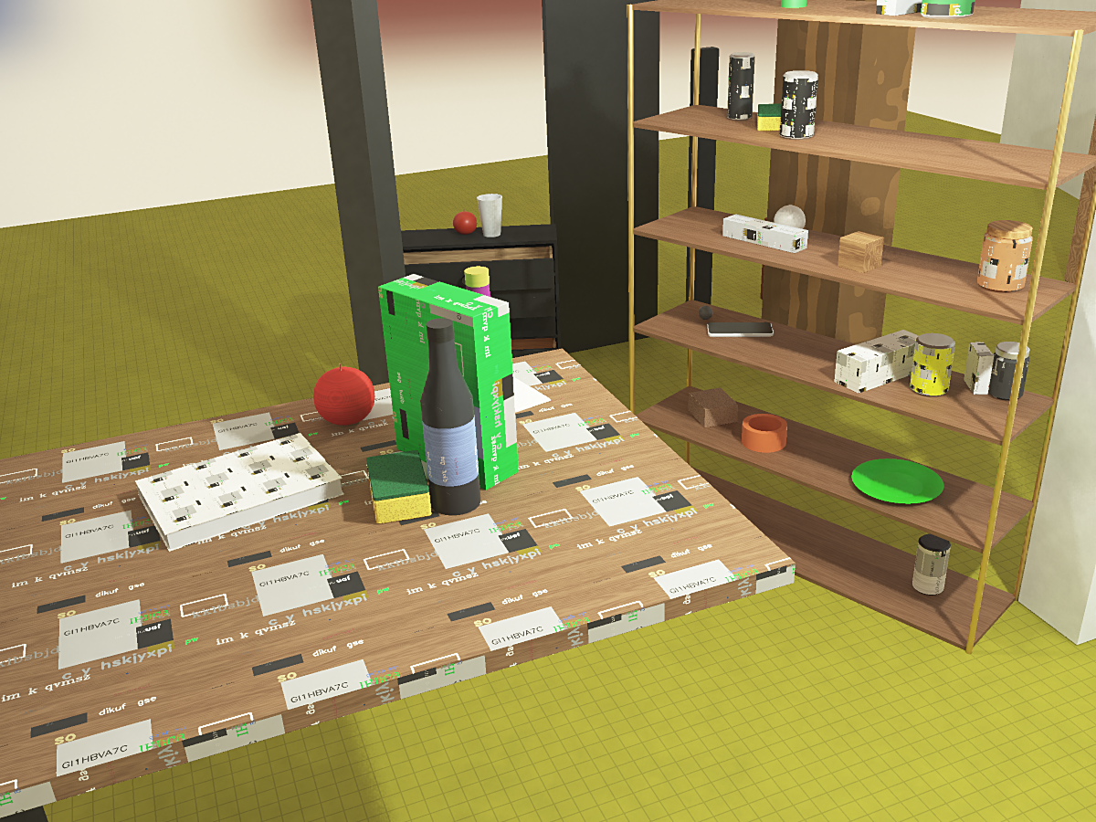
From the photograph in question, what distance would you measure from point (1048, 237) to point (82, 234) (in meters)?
4.408

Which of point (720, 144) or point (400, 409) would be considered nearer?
point (400, 409)

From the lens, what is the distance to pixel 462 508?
48.79 inches

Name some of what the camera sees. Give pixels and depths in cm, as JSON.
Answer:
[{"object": "sponge", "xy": [398, 487], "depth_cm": 123.0}, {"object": "bottle", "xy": [448, 426], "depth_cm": 118.9}]

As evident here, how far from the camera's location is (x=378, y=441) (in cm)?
141.4

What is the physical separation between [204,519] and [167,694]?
0.889 feet

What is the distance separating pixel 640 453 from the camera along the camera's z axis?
135.7cm

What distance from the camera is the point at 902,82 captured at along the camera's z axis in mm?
2930

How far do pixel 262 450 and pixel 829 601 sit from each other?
142.8 cm

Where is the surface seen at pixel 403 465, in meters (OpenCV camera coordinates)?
(-0.175, 0.066, 1.276)

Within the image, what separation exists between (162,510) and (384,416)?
35.0 cm

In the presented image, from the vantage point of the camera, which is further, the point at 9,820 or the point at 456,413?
the point at 9,820

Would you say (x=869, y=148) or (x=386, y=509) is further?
(x=869, y=148)

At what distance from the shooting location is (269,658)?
1.023 metres

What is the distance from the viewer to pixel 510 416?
50.54 inches

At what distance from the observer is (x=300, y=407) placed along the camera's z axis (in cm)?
151.6

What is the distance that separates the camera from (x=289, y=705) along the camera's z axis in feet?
3.161

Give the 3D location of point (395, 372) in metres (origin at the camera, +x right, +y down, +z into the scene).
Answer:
(-0.191, -0.049, 1.330)
